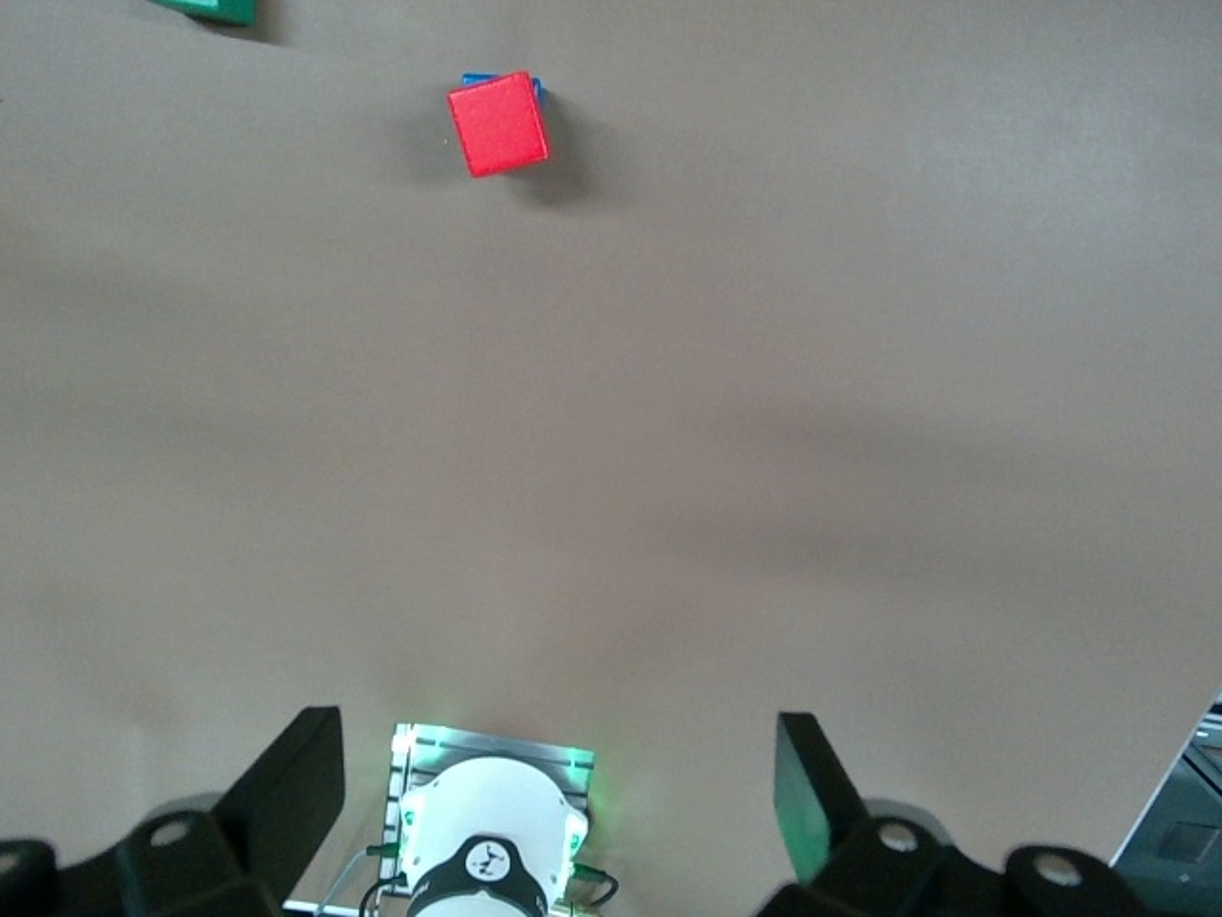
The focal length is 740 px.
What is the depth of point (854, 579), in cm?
66.7
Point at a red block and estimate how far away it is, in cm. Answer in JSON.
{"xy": [499, 119], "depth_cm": 44.2}
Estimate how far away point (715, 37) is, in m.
0.507
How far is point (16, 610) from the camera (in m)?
0.661
